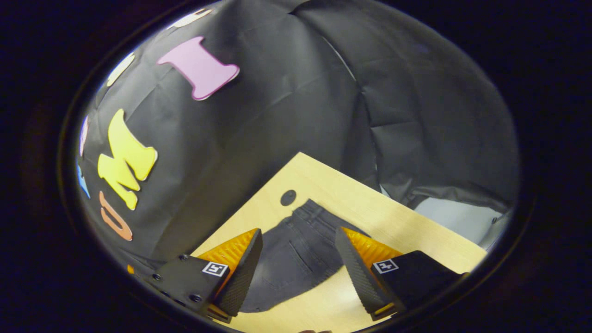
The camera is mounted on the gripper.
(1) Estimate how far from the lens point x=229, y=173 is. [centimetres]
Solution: 41.5 cm
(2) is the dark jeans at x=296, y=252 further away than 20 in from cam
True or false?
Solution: False
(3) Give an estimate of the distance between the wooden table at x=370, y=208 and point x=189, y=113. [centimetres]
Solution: 49.1 cm
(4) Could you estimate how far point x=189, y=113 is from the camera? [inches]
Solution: 11.4 in
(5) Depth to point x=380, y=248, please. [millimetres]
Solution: 86 mm
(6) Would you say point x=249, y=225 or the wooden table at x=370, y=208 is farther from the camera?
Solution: Point x=249, y=225
